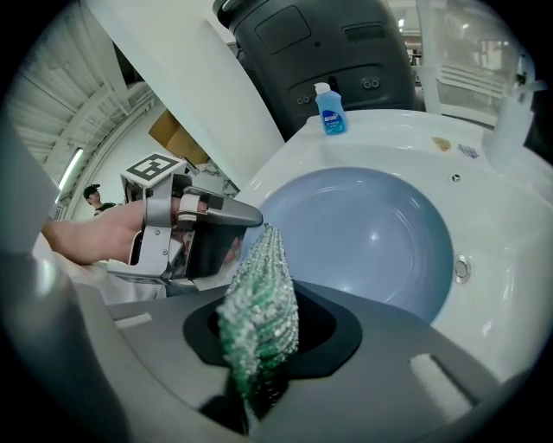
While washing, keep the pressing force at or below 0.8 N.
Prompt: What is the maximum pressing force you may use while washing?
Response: 0.8 N

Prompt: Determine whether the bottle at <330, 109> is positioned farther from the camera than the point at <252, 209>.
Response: yep

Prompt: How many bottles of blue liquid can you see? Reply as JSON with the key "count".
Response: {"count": 1}

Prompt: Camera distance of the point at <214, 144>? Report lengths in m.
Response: 0.366 metres

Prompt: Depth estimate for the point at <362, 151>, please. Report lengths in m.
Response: 0.212 metres

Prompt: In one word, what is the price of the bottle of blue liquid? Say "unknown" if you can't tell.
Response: Unknown

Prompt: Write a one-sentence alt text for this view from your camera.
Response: A shiny green and silver scrubbing pad is held in front of a round blue dish in a white sink.

